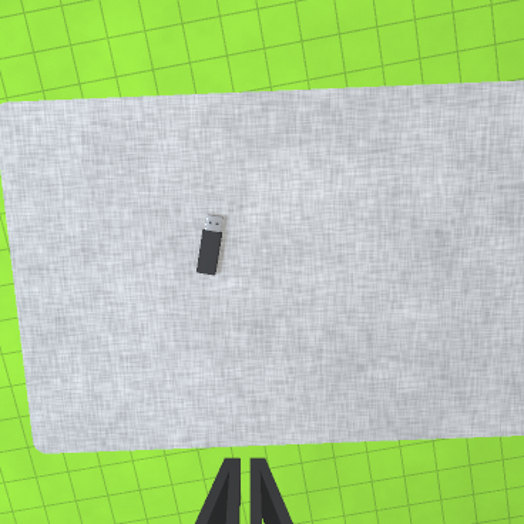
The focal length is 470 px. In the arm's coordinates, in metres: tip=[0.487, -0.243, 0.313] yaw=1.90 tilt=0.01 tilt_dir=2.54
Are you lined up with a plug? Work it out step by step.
Plug: at (210, 245)
Spot straight below the gripper: (246, 263)
Offset right in the image ≈ -0.027 m
Offset up in the image ≈ 0.016 m
Image right, in the arm's axes = (cos(yaw), sin(yaw)) = (cos(1.90), sin(1.90)) = (-0.323, 0.946)
Image up, in the arm's axes = (-sin(yaw), cos(yaw)) = (-0.946, -0.323)
Move = offset right * image right + offset up * image up = -0.027 * (-0.323, 0.946) + 0.016 * (-0.946, -0.323) = (-0.006, -0.031) m
Goal = tip + move = (0.487, -0.243) + (-0.006, -0.031) = (0.481, -0.274) m
Length of the move = sqrt((-0.006)^2 + (-0.031)^2) = 0.032 m
Lined up (within 0.02 m)? 0.032 >= 0.02, so no
